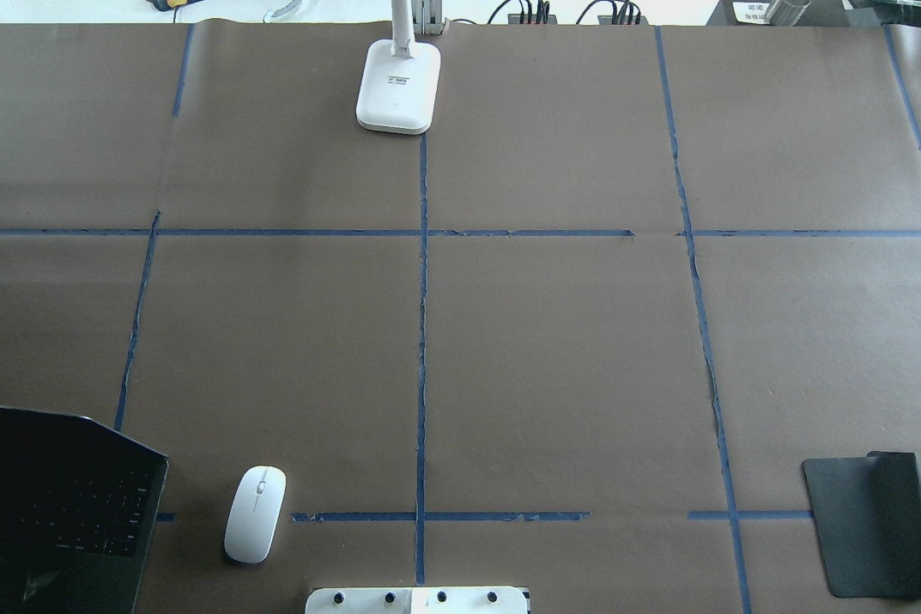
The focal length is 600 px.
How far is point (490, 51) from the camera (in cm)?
102.5
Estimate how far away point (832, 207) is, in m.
0.918
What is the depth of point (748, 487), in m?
0.774
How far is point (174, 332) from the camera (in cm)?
83.8
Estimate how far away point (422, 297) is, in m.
0.862
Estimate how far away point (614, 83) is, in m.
0.997
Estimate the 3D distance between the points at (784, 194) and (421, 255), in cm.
57.1
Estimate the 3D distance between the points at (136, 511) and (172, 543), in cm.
6.1
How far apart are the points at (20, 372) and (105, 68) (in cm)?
51.8
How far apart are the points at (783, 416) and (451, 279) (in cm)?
48.6
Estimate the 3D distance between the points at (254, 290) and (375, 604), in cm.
44.6
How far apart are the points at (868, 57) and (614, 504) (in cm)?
88.5
